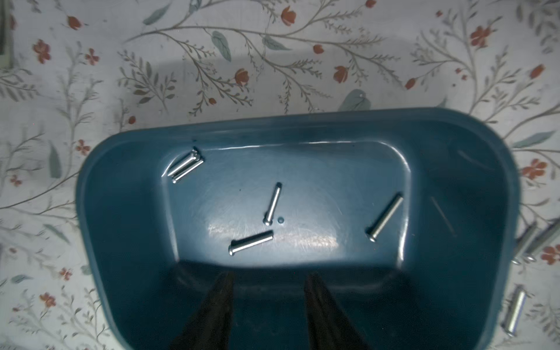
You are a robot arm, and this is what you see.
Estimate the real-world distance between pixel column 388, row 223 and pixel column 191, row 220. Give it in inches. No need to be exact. Approximately 7 inches
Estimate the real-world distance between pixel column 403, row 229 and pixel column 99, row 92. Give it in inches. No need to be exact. Approximately 11 inches
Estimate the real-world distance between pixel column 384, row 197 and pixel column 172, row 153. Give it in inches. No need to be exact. Approximately 7 inches
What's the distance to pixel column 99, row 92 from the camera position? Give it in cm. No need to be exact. Approximately 17 centimeters
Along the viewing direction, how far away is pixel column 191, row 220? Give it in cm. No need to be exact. Approximately 19 centimeters
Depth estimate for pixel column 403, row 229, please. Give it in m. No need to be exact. Approximately 0.17 meters
